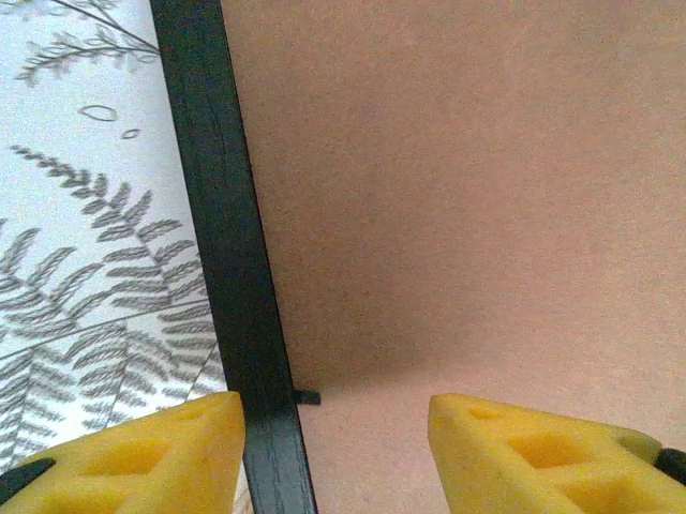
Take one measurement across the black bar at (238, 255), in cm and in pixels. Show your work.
Physical size: about 1.7 cm
Edges: (202, 262), (265, 250)
Size in pixels = sqrt((265 - 202)^2 + (262 - 250)^2) = 64 px
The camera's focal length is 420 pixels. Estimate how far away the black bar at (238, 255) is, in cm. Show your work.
Depth = focal length * physical size / size in pixels = 420 * 1.7 / 64 = 11.2 cm
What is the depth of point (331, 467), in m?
0.123
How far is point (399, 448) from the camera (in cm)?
12.5
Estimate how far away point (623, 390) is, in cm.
13.3
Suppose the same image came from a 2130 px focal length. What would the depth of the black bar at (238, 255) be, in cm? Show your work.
Depth = focal length * physical size / size in pixels = 2130 * 1.7 / 64 = 56.6 cm
